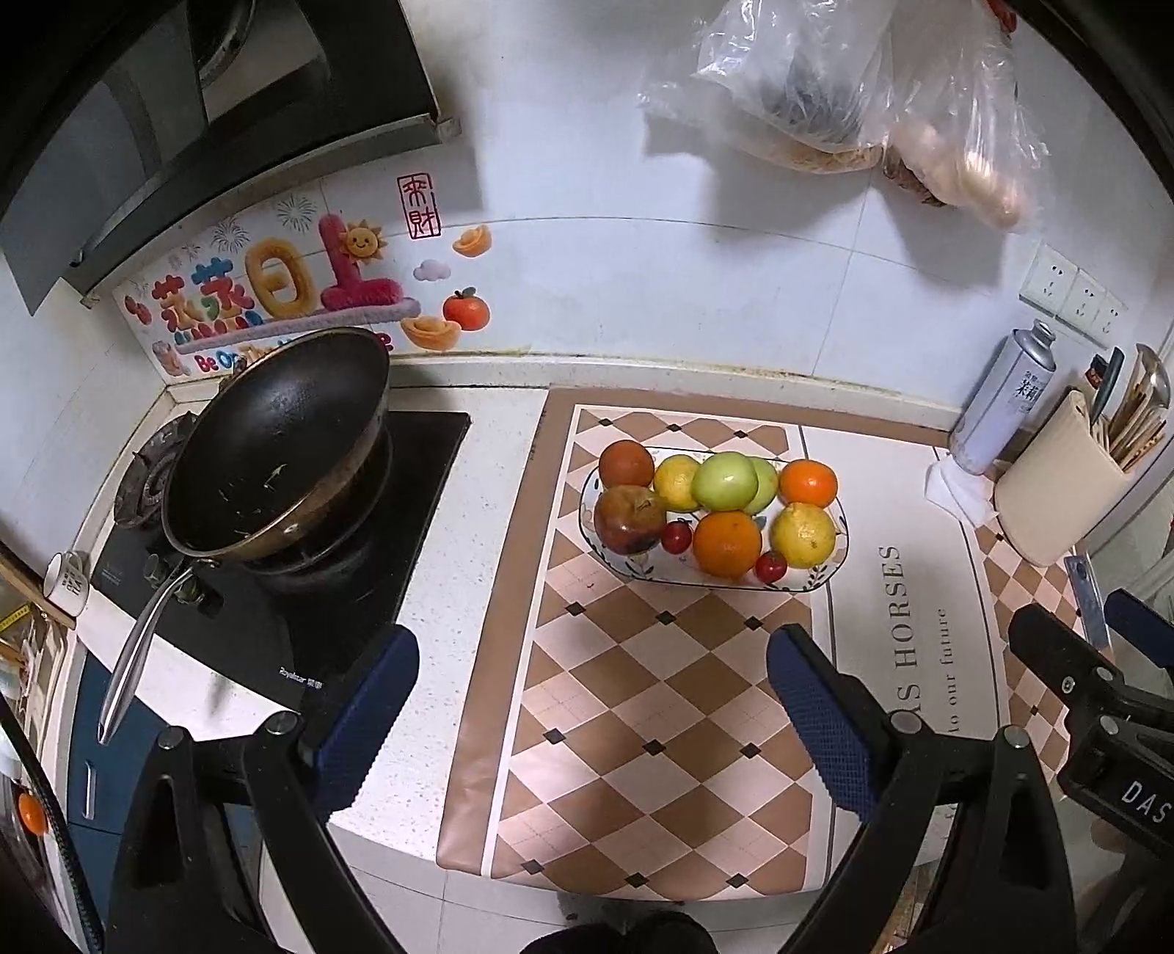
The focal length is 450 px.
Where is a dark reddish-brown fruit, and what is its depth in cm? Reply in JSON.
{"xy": [629, 514], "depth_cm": 38.8}
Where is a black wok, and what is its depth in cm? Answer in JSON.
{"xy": [263, 465], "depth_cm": 44.4}
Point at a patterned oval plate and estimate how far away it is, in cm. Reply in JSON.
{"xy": [658, 564], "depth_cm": 41.7}
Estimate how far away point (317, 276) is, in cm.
46.5
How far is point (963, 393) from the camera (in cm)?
47.5
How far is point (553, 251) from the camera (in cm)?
43.6
